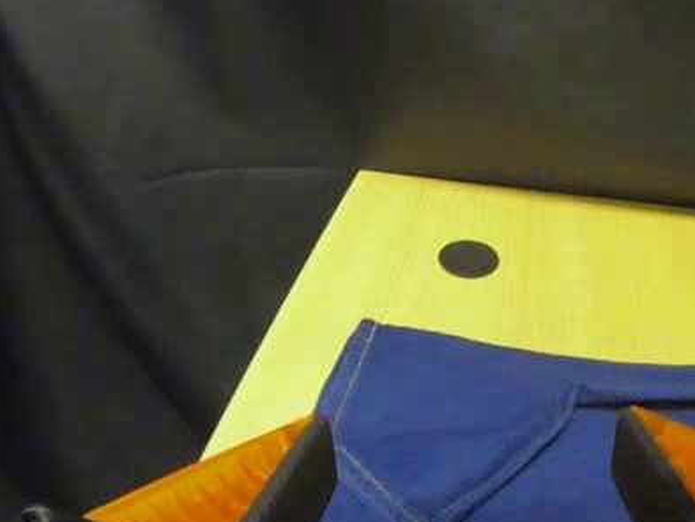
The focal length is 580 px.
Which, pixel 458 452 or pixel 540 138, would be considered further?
pixel 540 138

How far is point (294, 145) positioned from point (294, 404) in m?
0.305

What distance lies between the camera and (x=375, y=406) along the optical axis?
14.74 inches

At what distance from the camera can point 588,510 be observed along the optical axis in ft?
0.926

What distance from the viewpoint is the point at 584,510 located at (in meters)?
0.283

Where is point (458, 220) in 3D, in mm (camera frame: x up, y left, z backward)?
(45, -109, -546)

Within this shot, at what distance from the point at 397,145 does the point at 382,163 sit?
0.029 meters

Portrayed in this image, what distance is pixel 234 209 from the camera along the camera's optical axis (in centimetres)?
64.4

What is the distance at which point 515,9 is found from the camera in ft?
1.352

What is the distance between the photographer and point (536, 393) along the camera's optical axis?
0.364 metres

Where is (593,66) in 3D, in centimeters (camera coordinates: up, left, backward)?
(19.1, -21.0, -43.0)

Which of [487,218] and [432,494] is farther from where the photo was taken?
[487,218]

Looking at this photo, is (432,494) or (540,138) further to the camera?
(540,138)

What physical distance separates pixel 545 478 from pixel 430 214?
322 mm

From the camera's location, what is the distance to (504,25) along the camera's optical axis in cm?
42.5

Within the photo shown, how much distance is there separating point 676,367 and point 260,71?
0.468 meters

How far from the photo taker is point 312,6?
17.83 inches
